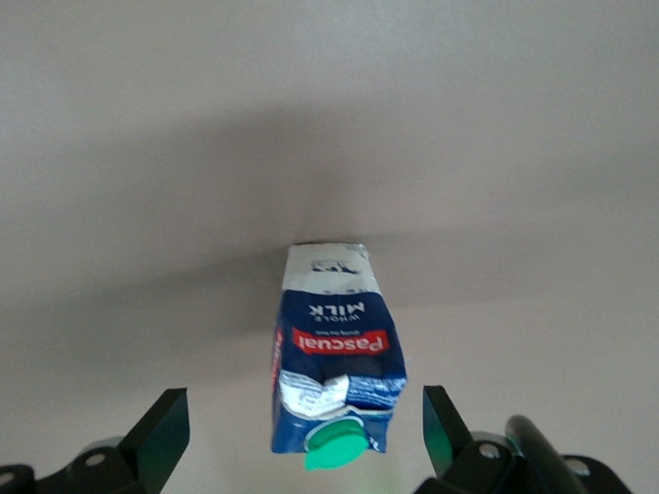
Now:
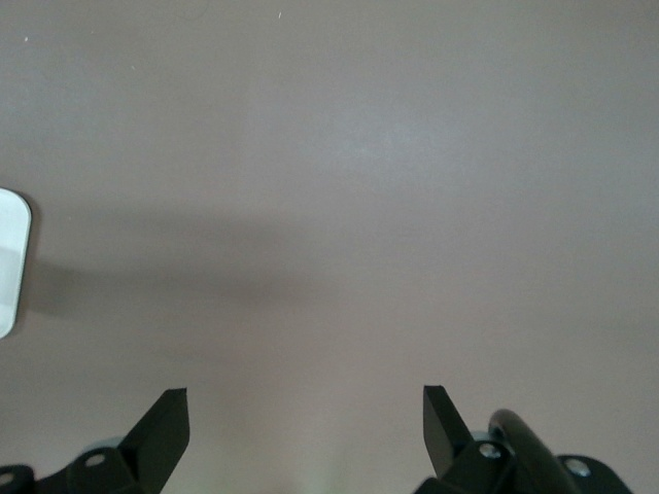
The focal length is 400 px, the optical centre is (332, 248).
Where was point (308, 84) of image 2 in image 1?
out of view
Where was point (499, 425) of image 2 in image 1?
on the gripper
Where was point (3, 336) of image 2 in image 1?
out of view
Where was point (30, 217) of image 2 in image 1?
out of view
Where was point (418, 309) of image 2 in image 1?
[431, 282]
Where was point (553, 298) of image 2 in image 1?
[642, 210]
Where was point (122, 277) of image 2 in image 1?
[27, 351]
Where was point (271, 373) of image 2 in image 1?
[261, 406]
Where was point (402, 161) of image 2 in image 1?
[336, 67]
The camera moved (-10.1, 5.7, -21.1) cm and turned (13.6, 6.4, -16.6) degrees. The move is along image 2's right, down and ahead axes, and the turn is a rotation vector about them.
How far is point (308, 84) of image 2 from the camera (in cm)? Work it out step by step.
Same point in image 1: out of view, so can't triangulate
Depth by eye: about 53.2 cm
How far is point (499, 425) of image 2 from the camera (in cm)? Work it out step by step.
Same point in image 1: it moves with the camera, so can't triangulate
Depth by eye: about 11.1 cm
